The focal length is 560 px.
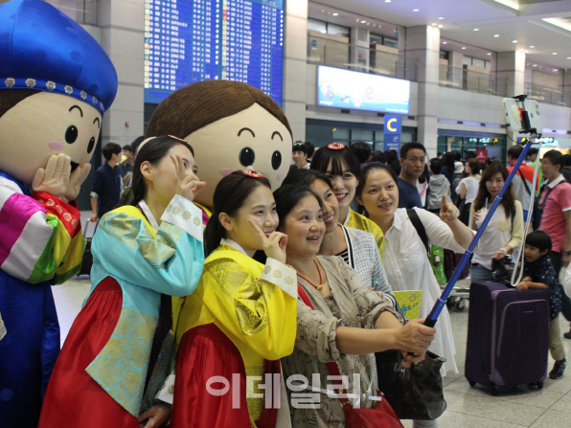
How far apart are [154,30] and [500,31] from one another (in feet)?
39.7

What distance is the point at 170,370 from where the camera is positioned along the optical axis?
1.80 metres

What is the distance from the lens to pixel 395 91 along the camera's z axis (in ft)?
52.4

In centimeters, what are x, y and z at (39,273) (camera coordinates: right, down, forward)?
(-85, 21, 195)

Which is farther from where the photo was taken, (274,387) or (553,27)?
(553,27)

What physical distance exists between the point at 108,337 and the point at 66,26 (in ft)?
4.17

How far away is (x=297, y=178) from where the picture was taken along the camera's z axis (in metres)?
2.19

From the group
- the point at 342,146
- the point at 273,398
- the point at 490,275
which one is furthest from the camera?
the point at 490,275

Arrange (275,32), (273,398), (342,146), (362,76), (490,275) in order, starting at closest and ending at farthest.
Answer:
1. (273,398)
2. (342,146)
3. (490,275)
4. (275,32)
5. (362,76)

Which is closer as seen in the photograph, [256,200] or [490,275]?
[256,200]

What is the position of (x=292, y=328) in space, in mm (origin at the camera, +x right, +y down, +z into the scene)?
(20, 323, 1587)

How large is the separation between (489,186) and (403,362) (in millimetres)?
3254

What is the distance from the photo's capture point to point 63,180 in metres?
2.13

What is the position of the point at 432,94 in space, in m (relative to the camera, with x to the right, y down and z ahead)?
(4.44, -3.62, 17.07)

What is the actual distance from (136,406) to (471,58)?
21.6 metres

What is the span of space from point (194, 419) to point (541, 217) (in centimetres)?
494

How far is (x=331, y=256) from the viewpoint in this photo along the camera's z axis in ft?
6.74

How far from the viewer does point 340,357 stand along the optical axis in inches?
65.2

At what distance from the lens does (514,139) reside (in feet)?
5.90

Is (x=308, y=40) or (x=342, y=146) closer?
(x=342, y=146)

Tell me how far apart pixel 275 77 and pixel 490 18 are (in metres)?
7.56

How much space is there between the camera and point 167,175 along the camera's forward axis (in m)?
1.80

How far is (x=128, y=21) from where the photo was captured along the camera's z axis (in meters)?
9.50
